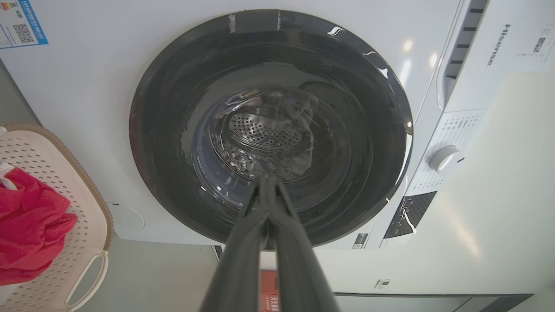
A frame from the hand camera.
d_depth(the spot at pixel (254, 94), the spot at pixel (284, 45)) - 95 mm.
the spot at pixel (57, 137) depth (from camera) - 331 mm.
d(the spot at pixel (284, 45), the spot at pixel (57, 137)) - 378 mm.
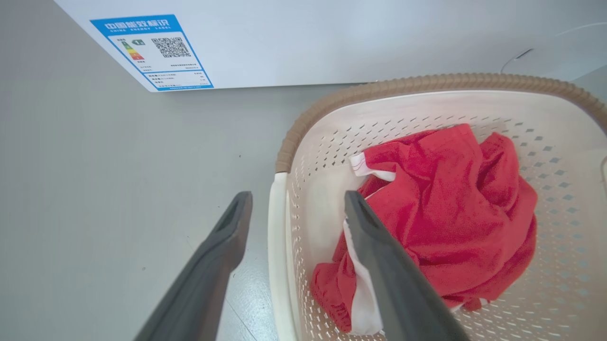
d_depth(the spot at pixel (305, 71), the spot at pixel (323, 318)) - 39 mm.
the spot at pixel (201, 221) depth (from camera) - 296 mm.
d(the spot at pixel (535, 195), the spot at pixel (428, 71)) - 170 mm.
